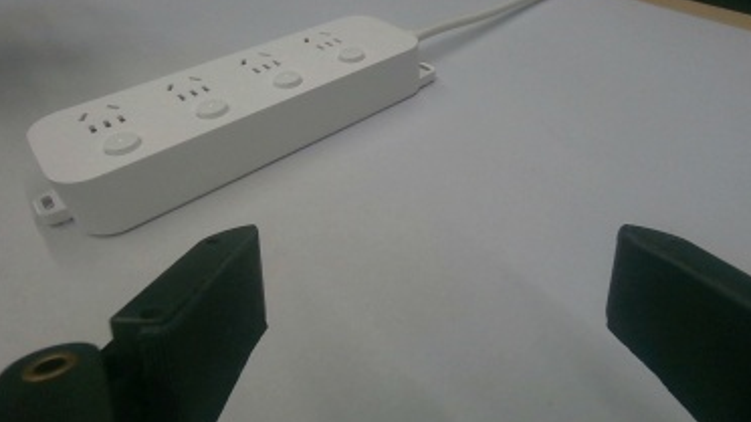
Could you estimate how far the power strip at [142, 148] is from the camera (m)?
The power strip at [142, 148] sits about 0.189 m away.
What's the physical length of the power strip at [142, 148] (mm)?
194 mm or so.
